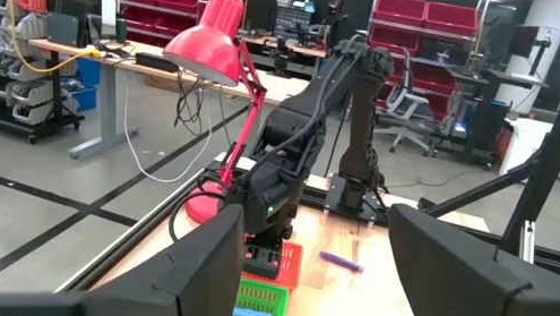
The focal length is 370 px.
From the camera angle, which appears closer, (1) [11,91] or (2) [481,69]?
(1) [11,91]

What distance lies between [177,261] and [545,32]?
171.81 inches

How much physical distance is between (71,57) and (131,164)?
858 mm

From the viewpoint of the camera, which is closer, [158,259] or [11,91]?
[158,259]

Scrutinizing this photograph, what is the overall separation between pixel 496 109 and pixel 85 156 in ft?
12.253

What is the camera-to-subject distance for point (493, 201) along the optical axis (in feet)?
10.241

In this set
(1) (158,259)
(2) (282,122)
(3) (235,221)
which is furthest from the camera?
(2) (282,122)

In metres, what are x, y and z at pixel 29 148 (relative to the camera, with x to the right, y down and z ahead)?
(-1.853, -0.067, 2.728)

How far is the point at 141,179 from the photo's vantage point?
2.583 metres

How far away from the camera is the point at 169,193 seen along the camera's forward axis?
248.2 centimetres

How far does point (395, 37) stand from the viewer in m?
4.069

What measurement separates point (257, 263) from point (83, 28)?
2552 mm

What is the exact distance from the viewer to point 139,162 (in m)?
2.807

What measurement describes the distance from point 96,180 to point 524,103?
3898 millimetres

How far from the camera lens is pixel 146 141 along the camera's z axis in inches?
125.71

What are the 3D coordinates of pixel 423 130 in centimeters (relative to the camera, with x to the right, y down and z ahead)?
(157.9, -29.8, 399.1)

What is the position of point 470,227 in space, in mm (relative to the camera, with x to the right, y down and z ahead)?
(472, 172, 896)

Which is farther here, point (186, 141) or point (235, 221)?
point (186, 141)

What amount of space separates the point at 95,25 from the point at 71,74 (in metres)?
0.770

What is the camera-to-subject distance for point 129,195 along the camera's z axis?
2.374m

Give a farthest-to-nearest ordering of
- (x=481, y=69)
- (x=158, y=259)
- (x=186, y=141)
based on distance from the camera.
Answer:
(x=481, y=69), (x=186, y=141), (x=158, y=259)

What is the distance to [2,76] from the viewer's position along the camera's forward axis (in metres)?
2.738

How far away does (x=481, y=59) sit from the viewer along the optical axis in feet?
11.814
